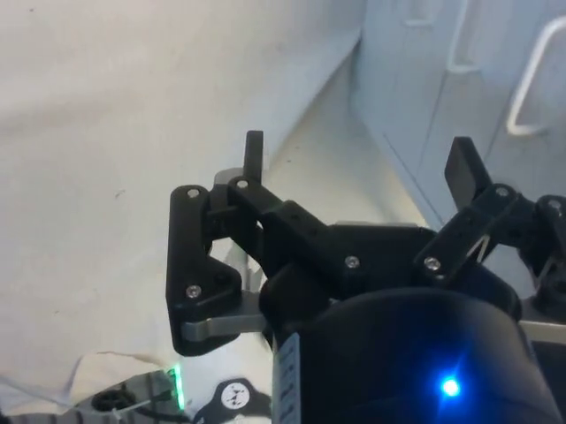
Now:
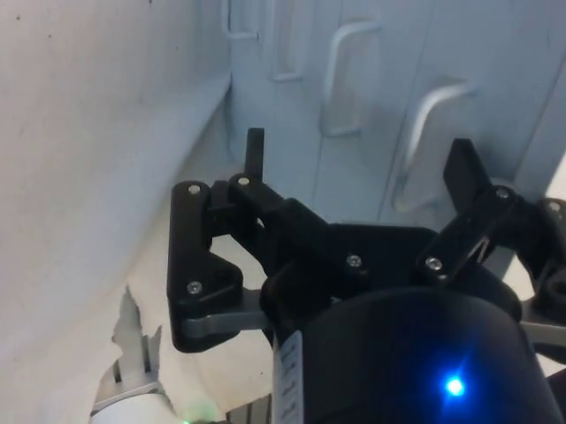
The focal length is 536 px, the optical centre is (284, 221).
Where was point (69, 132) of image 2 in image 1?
[214, 72]
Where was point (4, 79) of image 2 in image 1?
[169, 18]
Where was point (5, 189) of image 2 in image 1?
[156, 118]
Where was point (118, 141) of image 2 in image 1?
[253, 85]
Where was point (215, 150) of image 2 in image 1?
[336, 104]
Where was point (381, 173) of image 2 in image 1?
[498, 110]
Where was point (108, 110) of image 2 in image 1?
[249, 56]
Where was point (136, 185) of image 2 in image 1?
hidden
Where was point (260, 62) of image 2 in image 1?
[392, 16]
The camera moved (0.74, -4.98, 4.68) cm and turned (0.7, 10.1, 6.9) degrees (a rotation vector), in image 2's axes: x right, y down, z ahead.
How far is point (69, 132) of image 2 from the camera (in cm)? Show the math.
In image 1: (214, 72)
Lens distortion: small
Without the rotation = (214, 72) rotated by (-0.7, -10.1, -6.9) degrees = (97, 89)
Parallax in y = 89 - 132 = -43 px
Pixels from centre = 89 - 221 = -132 px
Depth = (focal length * move down - pixels from centre * move ahead) / parallax = (536 * (-4.98) - (-132) * 4.68) / (-43) = (-2669.28 - (-617.76)) / (-43) = -2051.52 / (-43) = 47.7 cm
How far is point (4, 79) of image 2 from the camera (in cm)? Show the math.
In image 1: (169, 18)
Lens distortion: small
Without the rotation = (169, 18) rotated by (-0.7, -10.1, -6.9) degrees = (41, 36)
Parallax in y = 36 - 79 = -43 px
Pixels from centre = 36 - 221 = -185 px
Depth = (focal length * move down - pixels from centre * move ahead) / parallax = (536 * (-4.98) - (-185) * 4.68) / (-43) = (-2669.28 - (-865.8)) / (-43) = -1803.48 / (-43) = 41.9 cm
